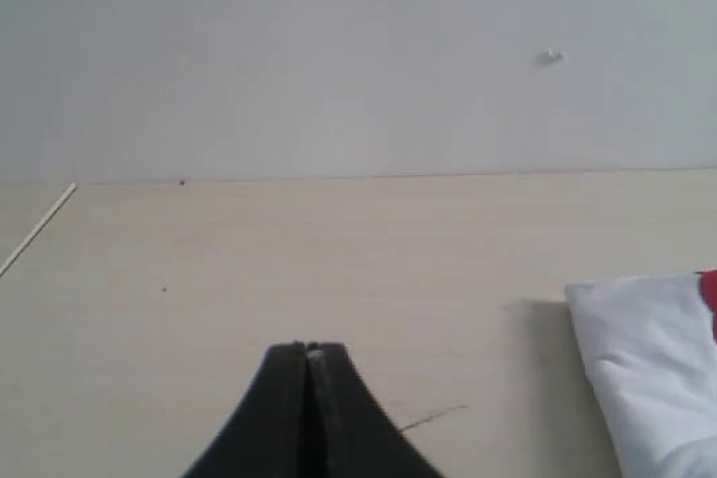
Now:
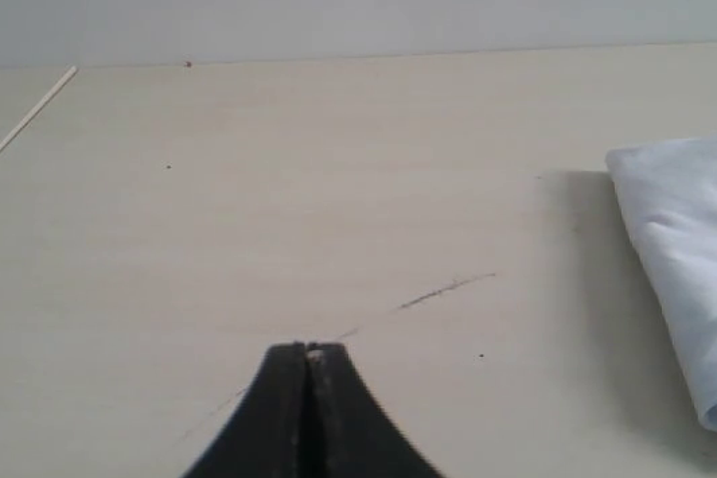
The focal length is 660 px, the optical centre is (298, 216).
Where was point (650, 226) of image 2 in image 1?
[603, 364]
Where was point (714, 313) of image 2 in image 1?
[660, 455]
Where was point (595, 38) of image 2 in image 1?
[554, 168]
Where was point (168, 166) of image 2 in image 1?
[163, 288]
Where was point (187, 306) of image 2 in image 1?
[181, 436]
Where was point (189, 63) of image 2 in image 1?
[182, 181]
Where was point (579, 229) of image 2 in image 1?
[542, 361]
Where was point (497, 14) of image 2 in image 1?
[465, 145]
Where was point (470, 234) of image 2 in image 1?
[443, 365]
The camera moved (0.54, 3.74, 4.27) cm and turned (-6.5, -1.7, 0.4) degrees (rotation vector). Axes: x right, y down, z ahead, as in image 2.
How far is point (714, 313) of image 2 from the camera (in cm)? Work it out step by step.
Match in image 1: (660, 455)
Lens distortion: small
Without the rotation = (660, 455) rotated by (6.5, 1.7, -0.4) degrees = (675, 374)
Shift in y = 374 - 313 = 61 px
Pixels from centre = 374 - 216 = 158 px
Depth = (focal length * move down - pixels from centre * move ahead) / shift = (660 * 3.74 - 158 * 4.27) / 61 = (2468.4 - 674.66) / 61 = 1793.74 / 61 = 29.4 cm
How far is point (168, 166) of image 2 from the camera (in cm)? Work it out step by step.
Match in image 1: (163, 288)
Lens distortion: small
Without the rotation = (163, 288) rotated by (6.5, 1.7, -0.4) degrees = (184, 214)
Shift in y = 214 - 166 = 48 px
Pixels from centre = 214 - 216 = -2 px
Depth = (focal length * move down - pixels from centre * move ahead) / shift = (660 * 3.74 - (-2) * 4.27) / 48 = (2468.4 - (-8.54)) / 48 = 2476.94 / 48 = 51.6 cm
